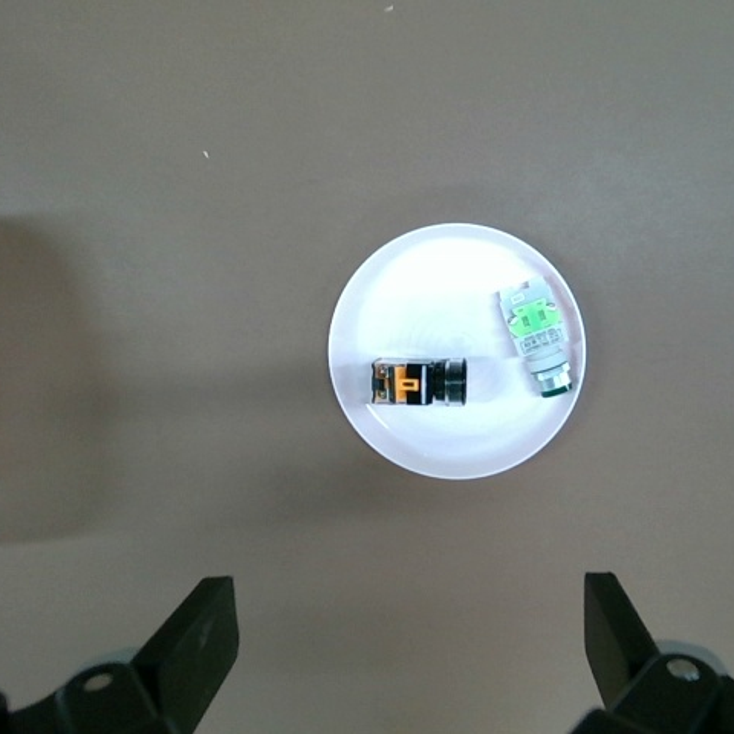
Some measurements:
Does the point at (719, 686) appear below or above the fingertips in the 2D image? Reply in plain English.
The point at (719, 686) appears below the fingertips in the 2D image.
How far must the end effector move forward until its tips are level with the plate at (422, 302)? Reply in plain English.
The approach depth from the fingertips to the plate at (422, 302) is about 28.2 cm.
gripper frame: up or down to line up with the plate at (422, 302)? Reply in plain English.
In the gripper frame, the vertical direction toward the plate at (422, 302) is up.
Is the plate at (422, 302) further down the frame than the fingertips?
No.
